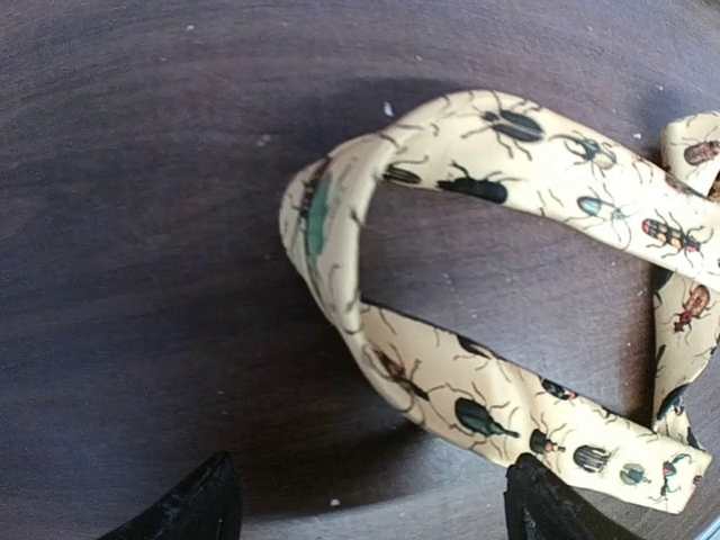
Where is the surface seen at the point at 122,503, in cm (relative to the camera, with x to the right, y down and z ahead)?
(-8.3, 7.4, 9.4)

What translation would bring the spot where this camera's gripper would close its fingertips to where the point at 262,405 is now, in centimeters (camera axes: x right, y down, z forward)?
(-3.2, -1.7, 1.1)

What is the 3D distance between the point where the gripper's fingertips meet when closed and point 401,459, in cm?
2.3

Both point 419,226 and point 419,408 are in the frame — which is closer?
point 419,408

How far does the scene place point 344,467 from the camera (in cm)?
11.0

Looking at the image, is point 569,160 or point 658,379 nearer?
point 569,160

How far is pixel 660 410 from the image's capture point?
0.409 ft

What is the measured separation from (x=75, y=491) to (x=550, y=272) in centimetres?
18.5

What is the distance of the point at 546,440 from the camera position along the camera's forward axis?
0.118m

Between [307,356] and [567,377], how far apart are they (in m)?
0.097

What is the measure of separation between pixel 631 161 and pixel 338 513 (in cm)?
15.8

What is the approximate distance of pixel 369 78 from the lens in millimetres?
109

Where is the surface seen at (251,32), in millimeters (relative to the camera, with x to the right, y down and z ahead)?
(-38, -80, 100)

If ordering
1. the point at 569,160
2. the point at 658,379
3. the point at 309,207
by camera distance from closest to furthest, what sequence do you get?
the point at 309,207 < the point at 569,160 < the point at 658,379

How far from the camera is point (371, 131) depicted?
0.359 ft

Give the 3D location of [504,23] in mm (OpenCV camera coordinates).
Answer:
(54, -103, 120)

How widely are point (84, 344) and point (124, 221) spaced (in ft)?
0.130

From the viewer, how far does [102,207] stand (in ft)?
0.302

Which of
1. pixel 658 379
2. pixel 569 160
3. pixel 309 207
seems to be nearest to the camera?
pixel 309 207

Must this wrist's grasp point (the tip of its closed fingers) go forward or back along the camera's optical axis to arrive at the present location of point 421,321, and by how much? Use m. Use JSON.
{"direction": "forward", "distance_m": 0.019}

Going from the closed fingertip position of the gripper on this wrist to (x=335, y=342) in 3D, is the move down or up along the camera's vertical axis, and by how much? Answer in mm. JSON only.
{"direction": "up", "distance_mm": 35}

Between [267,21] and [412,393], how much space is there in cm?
12.1

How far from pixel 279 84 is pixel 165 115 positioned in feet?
0.118

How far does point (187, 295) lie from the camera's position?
99 mm

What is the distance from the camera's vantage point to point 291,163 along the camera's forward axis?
105mm

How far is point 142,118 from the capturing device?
0.308ft

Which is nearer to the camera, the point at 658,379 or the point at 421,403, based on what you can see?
the point at 421,403
